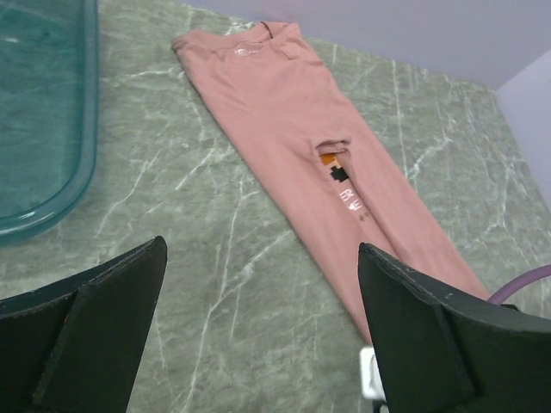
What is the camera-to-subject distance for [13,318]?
0.064 m

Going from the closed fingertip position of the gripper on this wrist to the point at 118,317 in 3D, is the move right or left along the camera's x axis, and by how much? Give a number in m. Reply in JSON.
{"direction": "left", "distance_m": 0.043}

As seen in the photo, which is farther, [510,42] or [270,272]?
[510,42]

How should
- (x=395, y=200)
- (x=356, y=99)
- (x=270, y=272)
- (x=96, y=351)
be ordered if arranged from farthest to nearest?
(x=356, y=99) → (x=395, y=200) → (x=270, y=272) → (x=96, y=351)

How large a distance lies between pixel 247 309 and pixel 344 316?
5.16 inches

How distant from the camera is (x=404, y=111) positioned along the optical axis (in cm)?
66.0

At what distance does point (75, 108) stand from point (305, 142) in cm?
31.0

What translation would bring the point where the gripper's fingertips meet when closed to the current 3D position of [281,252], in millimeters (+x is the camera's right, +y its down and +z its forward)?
(16, 38, 282)

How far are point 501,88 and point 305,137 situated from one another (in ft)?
2.183

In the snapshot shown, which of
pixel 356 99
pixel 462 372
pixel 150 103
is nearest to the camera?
pixel 462 372

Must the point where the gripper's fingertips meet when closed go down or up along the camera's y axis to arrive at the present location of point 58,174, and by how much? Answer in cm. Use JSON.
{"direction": "up", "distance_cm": 5.5}

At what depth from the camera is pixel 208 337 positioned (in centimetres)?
35.8

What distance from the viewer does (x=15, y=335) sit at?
64 millimetres

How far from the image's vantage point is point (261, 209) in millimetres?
445

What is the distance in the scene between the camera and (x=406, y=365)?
3.70 inches

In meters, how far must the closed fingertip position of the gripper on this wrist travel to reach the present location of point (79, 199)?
0.218

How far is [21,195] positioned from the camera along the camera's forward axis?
1.118 ft

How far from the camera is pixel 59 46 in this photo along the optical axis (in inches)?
16.65

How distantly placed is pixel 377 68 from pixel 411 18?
0.343 ft

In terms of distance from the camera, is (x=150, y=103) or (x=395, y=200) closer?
(x=150, y=103)

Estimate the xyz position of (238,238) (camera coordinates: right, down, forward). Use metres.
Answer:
(-0.044, 0.037, 0.416)

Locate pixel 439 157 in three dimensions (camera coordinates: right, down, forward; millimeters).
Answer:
(319, -100, 648)

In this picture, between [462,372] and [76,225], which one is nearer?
[462,372]

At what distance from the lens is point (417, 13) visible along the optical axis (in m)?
0.630

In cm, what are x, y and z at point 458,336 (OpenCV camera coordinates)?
(3.8, 2.6, 6.8)

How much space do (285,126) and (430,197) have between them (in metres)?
0.286

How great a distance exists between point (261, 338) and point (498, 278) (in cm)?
44.9
